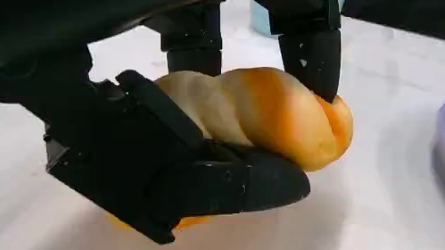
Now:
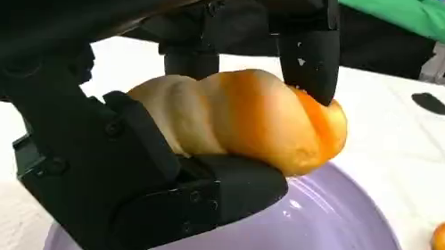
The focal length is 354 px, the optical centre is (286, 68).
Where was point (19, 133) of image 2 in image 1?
[342, 84]
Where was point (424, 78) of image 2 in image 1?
out of view
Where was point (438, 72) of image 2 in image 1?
out of view
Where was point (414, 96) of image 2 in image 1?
out of view
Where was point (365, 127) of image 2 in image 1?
out of view
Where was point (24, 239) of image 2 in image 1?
[394, 157]
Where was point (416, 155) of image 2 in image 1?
out of view
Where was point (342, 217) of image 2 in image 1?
out of view
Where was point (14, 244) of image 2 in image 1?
[389, 159]
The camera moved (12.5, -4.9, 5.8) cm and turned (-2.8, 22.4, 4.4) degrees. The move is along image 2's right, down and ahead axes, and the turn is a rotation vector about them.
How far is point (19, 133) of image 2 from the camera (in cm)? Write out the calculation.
Match in image 1: (342, 84)
Lens distortion: too large to triangulate
Estimated depth ≈ 26.0 cm
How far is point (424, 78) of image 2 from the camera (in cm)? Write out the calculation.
Match in image 1: out of view, so can't triangulate
Estimated depth ≈ 79.0 cm
